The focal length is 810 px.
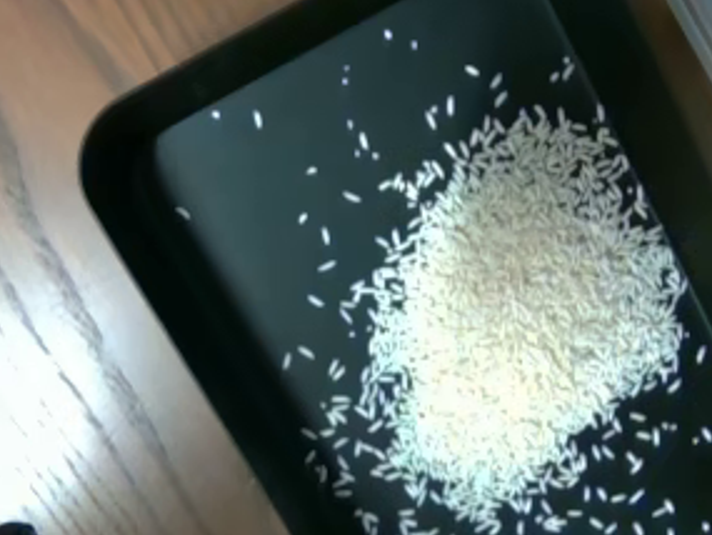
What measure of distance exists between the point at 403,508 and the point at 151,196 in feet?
0.50

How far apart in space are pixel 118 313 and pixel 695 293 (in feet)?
0.73

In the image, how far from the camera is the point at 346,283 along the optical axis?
30.4cm

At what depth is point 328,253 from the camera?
0.993ft

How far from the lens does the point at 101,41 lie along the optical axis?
11.53 inches

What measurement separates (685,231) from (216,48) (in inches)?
7.30

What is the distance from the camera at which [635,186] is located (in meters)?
0.31

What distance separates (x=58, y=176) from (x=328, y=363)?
0.392 ft

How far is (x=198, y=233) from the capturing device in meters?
0.30

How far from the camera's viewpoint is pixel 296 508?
1.012 feet

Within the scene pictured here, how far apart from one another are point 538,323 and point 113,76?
0.18m

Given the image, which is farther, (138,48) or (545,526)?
(545,526)

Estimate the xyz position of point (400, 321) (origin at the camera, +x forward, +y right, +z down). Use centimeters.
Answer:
(30.7, 1.7, 2.0)

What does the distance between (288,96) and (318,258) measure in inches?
2.36

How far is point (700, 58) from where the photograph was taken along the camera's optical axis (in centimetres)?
30.5

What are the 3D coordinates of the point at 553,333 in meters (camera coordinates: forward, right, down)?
(0.311, 0.076, 0.026)

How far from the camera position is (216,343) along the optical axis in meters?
0.30

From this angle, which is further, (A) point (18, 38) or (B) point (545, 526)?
(B) point (545, 526)

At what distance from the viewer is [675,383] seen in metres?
0.32

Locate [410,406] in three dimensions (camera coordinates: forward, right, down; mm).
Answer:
(310, 21, 53)
